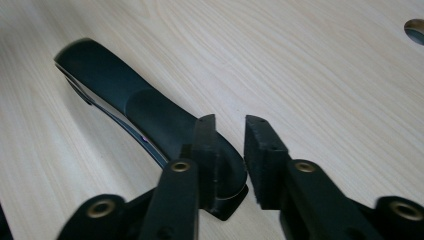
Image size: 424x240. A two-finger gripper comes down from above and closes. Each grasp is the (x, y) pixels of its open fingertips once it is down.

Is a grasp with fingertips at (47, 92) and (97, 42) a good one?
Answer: No

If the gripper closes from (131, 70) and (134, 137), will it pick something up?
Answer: No

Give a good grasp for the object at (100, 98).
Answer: [[105, 123], [153, 79]]

